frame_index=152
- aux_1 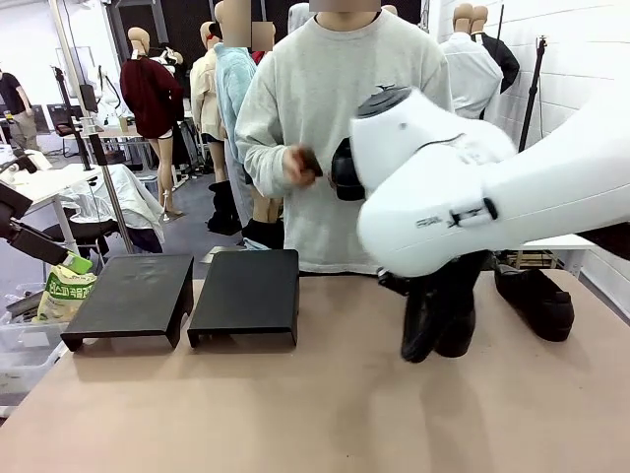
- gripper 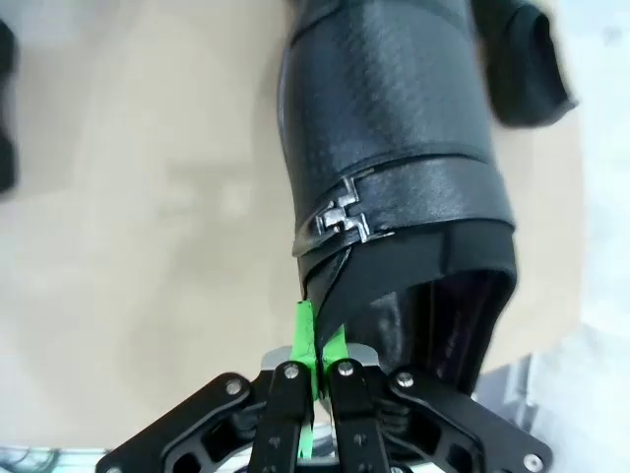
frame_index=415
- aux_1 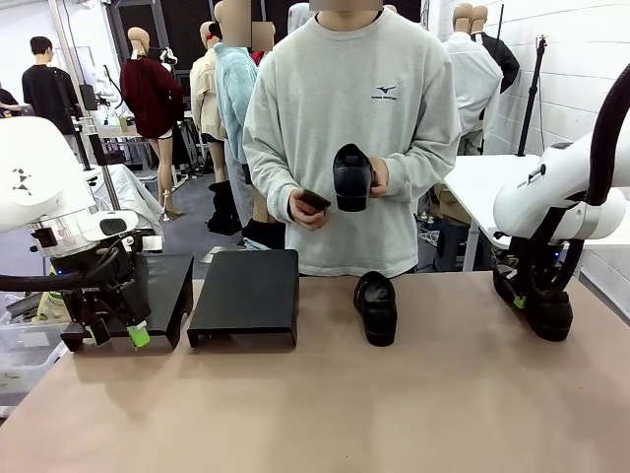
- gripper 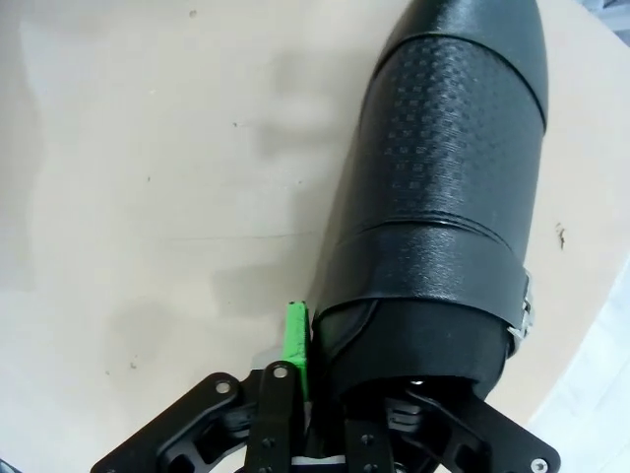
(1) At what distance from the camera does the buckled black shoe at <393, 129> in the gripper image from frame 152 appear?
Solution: About 110mm from the camera.
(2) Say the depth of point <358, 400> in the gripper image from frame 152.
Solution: Its depth is about 90mm.
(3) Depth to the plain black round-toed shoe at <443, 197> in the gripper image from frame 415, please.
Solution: That's 100mm.
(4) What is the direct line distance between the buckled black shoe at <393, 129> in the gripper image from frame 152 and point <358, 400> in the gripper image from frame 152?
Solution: Approximately 83mm.
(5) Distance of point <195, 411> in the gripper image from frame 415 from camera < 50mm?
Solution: no
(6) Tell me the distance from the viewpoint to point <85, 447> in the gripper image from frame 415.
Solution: Estimated at 242mm.
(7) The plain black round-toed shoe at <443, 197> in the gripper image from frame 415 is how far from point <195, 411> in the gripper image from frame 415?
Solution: Around 94mm.
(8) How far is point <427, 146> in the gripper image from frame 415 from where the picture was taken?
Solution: 106mm.
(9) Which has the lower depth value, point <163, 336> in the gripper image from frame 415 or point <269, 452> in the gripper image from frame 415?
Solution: Point <269, 452> in the gripper image from frame 415 is nearer.
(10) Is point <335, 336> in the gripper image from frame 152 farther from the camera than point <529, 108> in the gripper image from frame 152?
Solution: no
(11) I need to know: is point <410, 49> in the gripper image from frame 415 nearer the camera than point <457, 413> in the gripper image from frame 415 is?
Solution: no
